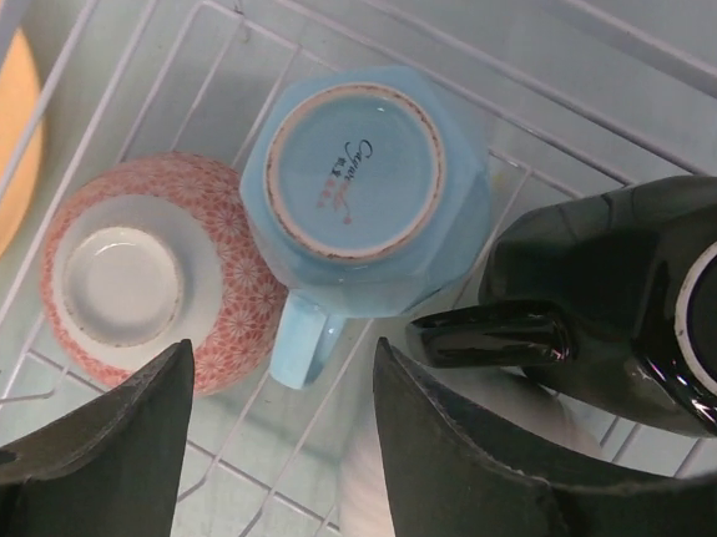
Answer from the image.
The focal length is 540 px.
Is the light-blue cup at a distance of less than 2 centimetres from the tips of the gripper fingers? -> nope
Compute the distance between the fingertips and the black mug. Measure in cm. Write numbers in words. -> ten centimetres
